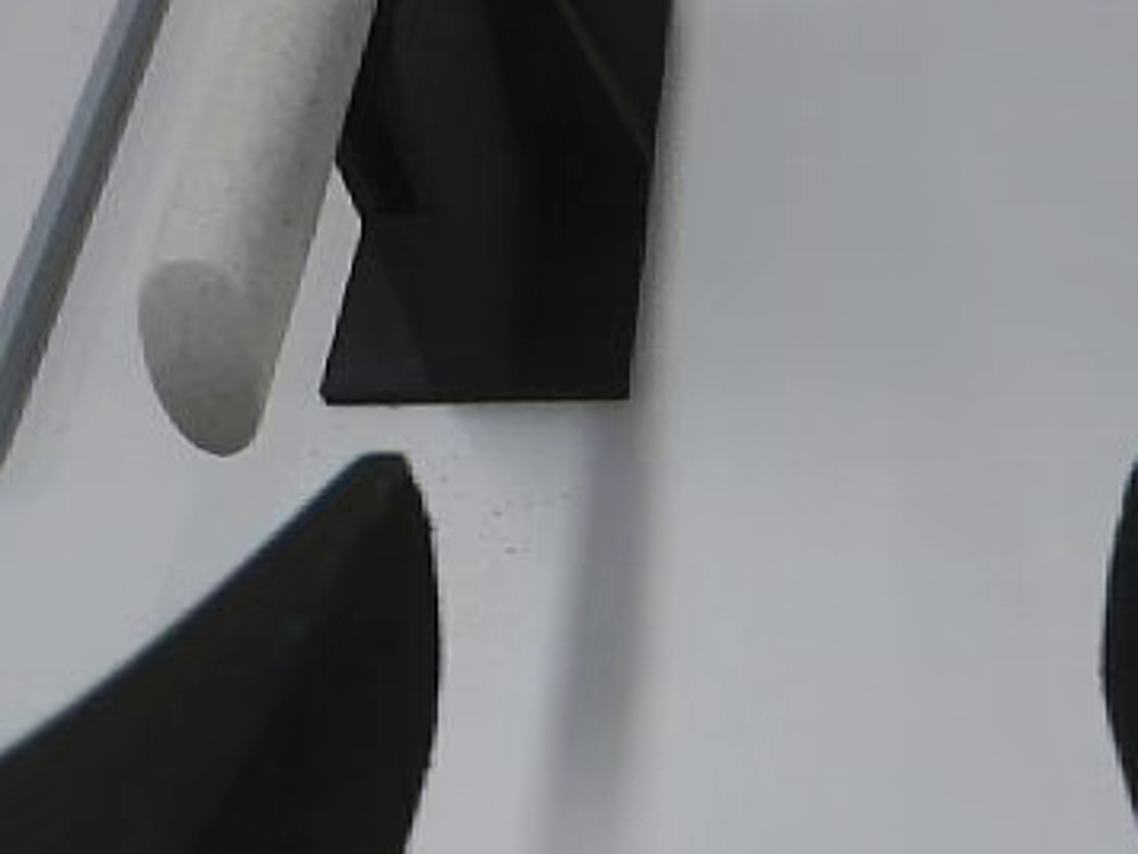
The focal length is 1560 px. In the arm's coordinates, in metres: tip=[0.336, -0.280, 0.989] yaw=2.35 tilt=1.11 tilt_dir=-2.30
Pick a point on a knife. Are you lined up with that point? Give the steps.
Knife: pixel (260, 116)
Where the gripper would land if lowered vertically: below the picture
Error right in the picture ≈ -0.091 m
Error up in the picture ≈ 0.123 m
Picture right, in the arm's axes = (cos(yaw), sin(yaw)) = (cos(2.35), sin(2.35)) = (-0.703, 0.711)
Picture up, in the arm's axes = (-sin(yaw), cos(yaw)) = (-0.711, -0.703)
Move = error right × picture right + error up × picture up = -0.091 × (-0.703, 0.711) + 0.123 × (-0.711, -0.703) = (-0.023, -0.151) m
Target = tip + move = (0.336, -0.280) + (-0.023, -0.151) = (0.313, -0.431) m
Distance to move = √((-0.023)² + (-0.151)²) = 0.153 m
Lined up (within 0.02 m)? 0.153 ≥ 0.02, so no
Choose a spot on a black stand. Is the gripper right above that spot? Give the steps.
Black stand: pixel (516, 151)
Where the gripper would land if lowered vertically: below the picture
Error right in the picture ≈ -0.084 m
Error up in the picture ≈ 0.218 m
Picture right, in the arm's axes = (cos(yaw), sin(yaw)) = (cos(2.35), sin(2.35)) = (-0.703, 0.711)
Picture up, in the arm's axes = (-sin(yaw), cos(yaw)) = (-0.711, -0.703)
Move = error right × picture right + error up × picture up = -0.084 × (-0.703, 0.711) + 0.218 × (-0.711, -0.703) = (-0.096, -0.213) m
Target = tip + move = (0.336, -0.280) + (-0.096, -0.213) = (0.240, -0.493) m
Distance to move = √((-0.096)² + (-0.213)²) = 0.234 m
Lined up (within 0.02 m)? 0.234 ≥ 0.02, so no
